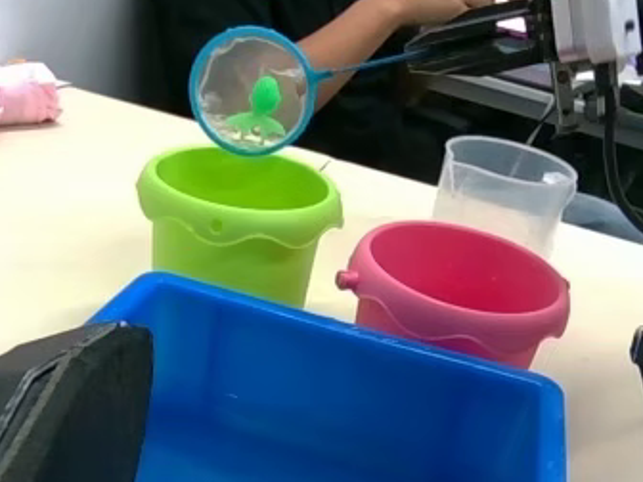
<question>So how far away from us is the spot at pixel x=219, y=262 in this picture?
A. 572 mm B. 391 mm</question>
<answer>B</answer>
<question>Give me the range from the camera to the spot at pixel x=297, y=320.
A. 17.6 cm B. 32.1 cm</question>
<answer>B</answer>
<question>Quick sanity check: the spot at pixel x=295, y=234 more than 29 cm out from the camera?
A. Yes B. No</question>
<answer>A</answer>
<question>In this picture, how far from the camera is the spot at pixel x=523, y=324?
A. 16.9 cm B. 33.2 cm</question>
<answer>B</answer>
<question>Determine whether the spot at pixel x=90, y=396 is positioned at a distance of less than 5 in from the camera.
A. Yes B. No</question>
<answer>A</answer>
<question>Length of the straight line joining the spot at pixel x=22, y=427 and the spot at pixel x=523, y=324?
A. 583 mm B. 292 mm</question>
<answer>B</answer>
